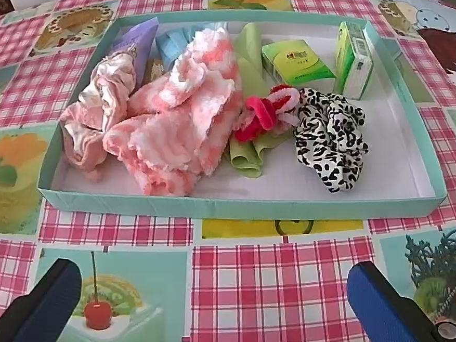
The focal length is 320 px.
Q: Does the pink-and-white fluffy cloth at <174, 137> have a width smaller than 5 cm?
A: no
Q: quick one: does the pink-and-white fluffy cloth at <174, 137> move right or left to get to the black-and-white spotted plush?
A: right
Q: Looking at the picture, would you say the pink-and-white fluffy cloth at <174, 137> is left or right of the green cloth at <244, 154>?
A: left
